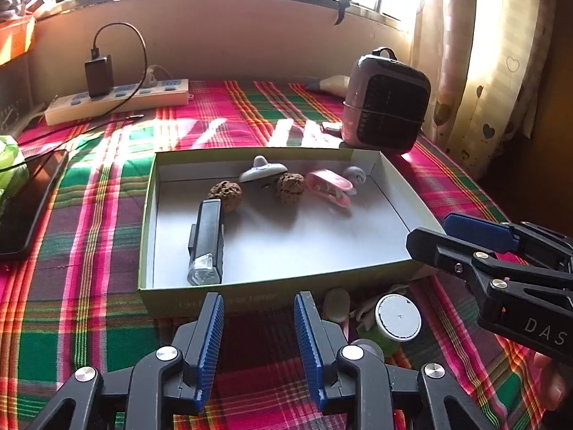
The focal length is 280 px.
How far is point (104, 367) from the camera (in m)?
0.14
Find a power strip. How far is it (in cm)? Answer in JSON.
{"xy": [167, 93], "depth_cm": 37.7}
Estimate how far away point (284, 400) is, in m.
0.14
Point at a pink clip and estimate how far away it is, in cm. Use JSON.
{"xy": [326, 185], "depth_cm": 25.7}
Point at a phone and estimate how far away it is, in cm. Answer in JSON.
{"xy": [35, 174], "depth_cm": 24.6}
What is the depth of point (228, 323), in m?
0.17
